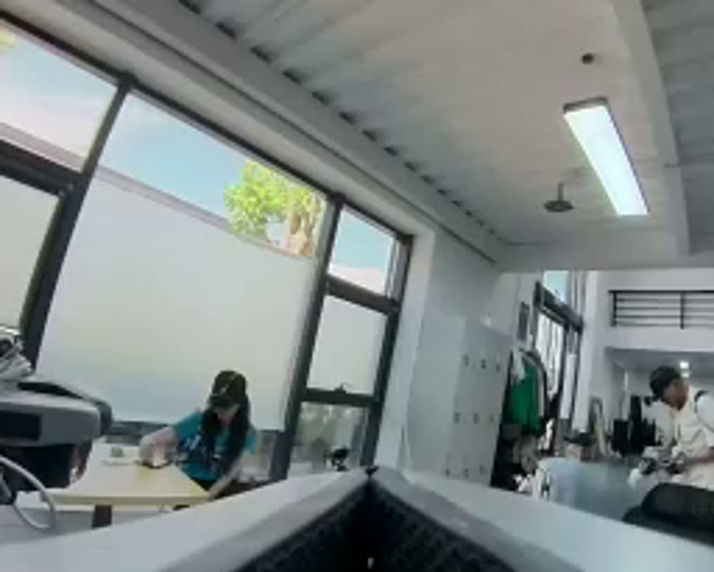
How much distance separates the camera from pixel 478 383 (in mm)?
3330

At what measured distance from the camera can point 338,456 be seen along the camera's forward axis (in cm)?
312.1

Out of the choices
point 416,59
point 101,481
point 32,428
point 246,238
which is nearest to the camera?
point 32,428

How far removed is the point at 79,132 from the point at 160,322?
112.5cm

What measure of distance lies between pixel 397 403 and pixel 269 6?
115.70 inches

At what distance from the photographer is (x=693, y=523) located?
1279 millimetres

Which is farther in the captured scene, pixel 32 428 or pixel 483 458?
pixel 483 458

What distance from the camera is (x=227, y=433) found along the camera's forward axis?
2.148 meters

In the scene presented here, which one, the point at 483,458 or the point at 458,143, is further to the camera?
the point at 483,458

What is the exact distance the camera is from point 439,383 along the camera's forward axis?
3215 mm

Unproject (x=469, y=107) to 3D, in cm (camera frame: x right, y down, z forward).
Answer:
(65.4, -104.0, 228.6)

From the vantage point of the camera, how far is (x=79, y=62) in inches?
73.40

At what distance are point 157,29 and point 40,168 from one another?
0.910 metres

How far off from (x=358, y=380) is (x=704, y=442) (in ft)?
8.185

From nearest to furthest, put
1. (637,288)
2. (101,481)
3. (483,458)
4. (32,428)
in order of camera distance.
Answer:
(32,428) < (101,481) < (483,458) < (637,288)

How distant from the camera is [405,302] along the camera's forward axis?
3655 mm

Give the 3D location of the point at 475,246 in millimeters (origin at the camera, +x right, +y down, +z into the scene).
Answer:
(1148, -374, 3985)

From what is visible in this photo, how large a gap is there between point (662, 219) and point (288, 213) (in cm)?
299.3

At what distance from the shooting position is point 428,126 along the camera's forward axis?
8.500ft

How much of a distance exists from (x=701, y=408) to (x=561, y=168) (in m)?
1.822

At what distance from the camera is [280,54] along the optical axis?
2.166 meters

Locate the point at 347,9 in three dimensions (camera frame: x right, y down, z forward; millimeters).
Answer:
(-56, -1290, 1753)

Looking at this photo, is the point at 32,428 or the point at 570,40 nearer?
the point at 32,428
